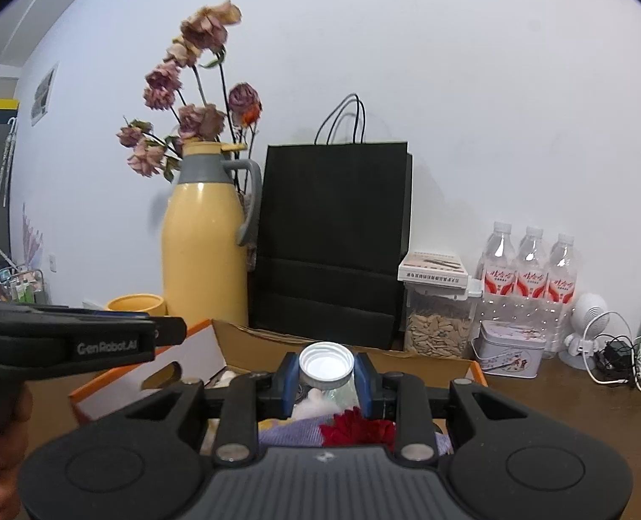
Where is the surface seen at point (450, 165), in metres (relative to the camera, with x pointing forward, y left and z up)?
(0.515, -0.232, 0.175)

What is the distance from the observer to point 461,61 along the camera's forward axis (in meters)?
0.470

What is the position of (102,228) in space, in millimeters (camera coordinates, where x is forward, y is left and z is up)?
(918, 774, 129)

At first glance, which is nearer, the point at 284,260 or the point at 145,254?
the point at 284,260

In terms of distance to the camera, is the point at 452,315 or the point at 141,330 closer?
the point at 141,330

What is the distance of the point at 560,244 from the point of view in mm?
431

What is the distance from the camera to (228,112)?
46.1cm

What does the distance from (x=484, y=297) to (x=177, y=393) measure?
500 mm

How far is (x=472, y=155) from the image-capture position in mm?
496

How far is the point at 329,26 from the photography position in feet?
1.797

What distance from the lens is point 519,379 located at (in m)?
0.380

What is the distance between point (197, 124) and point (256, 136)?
205 mm

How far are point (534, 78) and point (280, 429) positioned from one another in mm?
680

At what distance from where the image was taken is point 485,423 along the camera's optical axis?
0.059 meters

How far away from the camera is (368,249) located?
47.4 cm

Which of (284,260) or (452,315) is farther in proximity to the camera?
(284,260)

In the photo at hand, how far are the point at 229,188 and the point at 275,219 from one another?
113 millimetres

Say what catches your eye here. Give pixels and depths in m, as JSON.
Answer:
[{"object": "red flower", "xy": [360, 429], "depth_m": 0.176}, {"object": "purple cloth", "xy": [284, 435], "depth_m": 0.176}]
